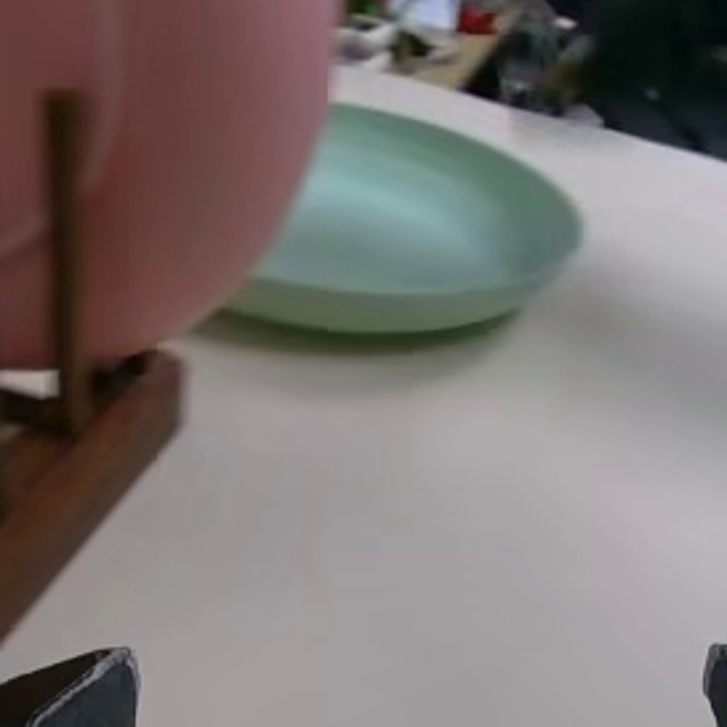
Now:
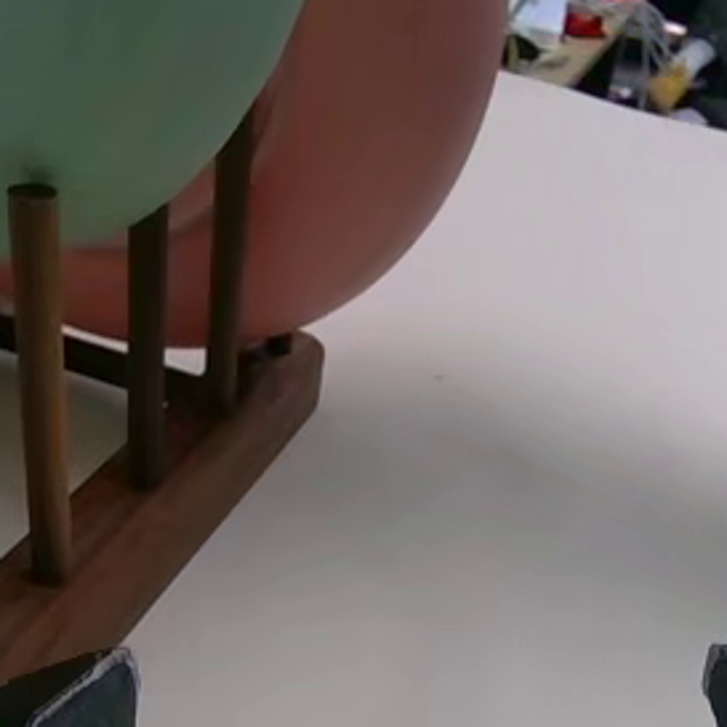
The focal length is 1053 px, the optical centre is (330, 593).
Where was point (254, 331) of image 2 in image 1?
[102, 351]
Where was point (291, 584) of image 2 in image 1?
[150, 614]
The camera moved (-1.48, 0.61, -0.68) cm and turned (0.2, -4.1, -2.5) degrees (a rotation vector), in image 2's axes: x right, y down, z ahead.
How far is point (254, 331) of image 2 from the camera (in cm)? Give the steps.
Same point in image 1: (102, 351)
Lens distortion: small
With the camera's turn undone = (102, 351) rotated by (-0.2, 4.1, 2.5) degrees = (190, 350)
Disparity in x = 190 − 254 = -64 px
Pixels from centre = 190 − 330 = -140 px
Depth = (focal length × move right − pixels from centre × move ahead) / disparity = (1053 × (-1.48) − (-140) × (-0.68)) / (-64) = (-1558.44 − 95.2) / (-64) = -1653.64 / (-64) = 25.8 cm
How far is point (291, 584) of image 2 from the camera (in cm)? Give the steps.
Same point in image 1: (150, 614)
Lens distortion: small
With the camera's turn undone = (150, 614) rotated by (-0.2, 4.1, 2.5) degrees = (226, 611)
Disparity in x = 226 − 291 = -65 px
Pixels from centre = 226 − 330 = -104 px
Depth = (focal length × move right − pixels from centre × move ahead) / disparity = (1053 × (-1.48) − (-104) × (-0.68)) / (-65) = (-1558.44 − 70.72) / (-65) = -1629.16 / (-65) = 25.1 cm
